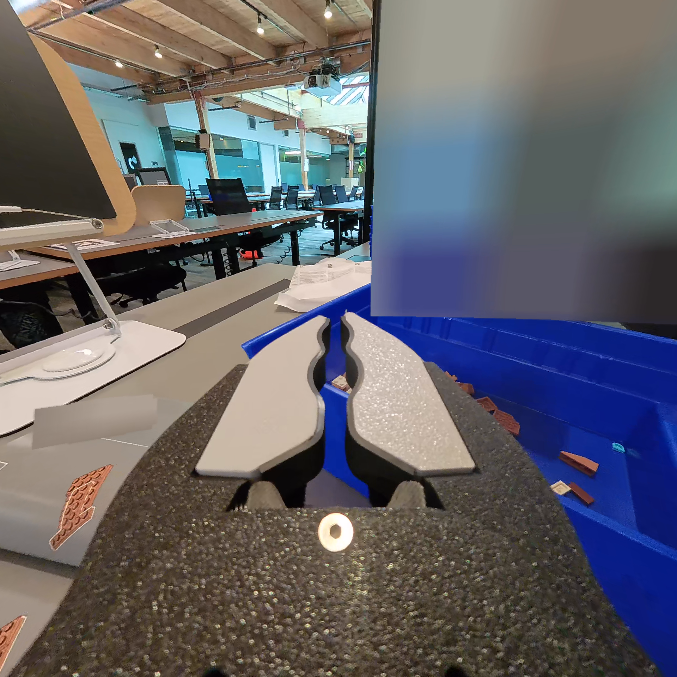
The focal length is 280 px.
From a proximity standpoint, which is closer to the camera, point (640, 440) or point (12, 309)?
point (640, 440)

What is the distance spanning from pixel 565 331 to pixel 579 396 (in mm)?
63

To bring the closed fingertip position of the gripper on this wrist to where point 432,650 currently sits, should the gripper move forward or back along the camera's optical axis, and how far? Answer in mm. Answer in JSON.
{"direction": "back", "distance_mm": 106}

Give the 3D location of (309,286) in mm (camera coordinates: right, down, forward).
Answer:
(-61, -111, 604)

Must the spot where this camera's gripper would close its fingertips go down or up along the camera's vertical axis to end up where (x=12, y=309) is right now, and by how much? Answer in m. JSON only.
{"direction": "up", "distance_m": 0.110}

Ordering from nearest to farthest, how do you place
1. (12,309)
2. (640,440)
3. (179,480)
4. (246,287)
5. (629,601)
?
(179,480), (629,601), (640,440), (246,287), (12,309)

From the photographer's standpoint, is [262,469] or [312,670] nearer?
[312,670]

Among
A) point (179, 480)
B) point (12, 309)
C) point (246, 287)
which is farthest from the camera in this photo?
point (12, 309)

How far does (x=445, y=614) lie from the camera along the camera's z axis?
0.134ft

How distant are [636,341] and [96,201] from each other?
635mm

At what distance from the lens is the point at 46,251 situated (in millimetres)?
1405

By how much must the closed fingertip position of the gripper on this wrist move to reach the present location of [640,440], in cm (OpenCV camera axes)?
(25.1, 9.4, 9.1)

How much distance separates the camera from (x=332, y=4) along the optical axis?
4.201m

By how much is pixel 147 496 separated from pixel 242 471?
0.062 ft

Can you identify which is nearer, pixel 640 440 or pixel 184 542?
pixel 184 542

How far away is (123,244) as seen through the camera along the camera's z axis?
1479 millimetres

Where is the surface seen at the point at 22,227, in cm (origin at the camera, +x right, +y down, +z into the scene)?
(-36.4, -12.8, 32.7)

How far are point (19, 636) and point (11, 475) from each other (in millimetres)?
89

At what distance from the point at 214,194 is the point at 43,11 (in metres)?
4.281

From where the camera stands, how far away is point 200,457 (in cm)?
6.6

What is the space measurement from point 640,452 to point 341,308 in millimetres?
281

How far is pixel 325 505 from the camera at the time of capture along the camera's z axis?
210mm

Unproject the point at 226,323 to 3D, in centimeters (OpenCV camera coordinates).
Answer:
(-19.1, -2.5, 48.6)

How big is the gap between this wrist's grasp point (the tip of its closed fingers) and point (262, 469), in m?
0.091

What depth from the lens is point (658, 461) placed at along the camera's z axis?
206mm

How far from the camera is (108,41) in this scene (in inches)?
191.93

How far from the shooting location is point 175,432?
0.072 m
